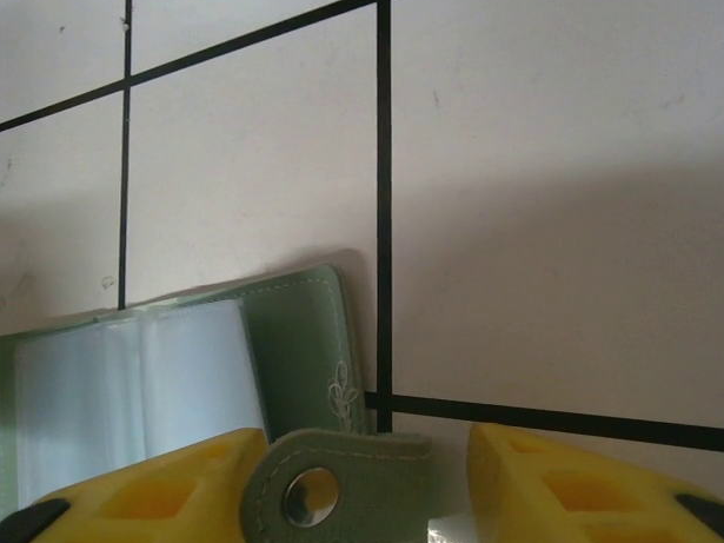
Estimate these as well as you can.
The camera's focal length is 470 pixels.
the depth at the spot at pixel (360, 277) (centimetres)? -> 11.4 cm
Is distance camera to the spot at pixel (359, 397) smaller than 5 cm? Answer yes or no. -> no
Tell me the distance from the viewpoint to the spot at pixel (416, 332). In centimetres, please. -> 10.6 cm
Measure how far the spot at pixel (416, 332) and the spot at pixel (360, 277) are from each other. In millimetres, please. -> 19 mm
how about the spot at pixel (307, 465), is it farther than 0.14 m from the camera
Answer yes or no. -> no
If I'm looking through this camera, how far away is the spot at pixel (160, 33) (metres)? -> 0.155 m
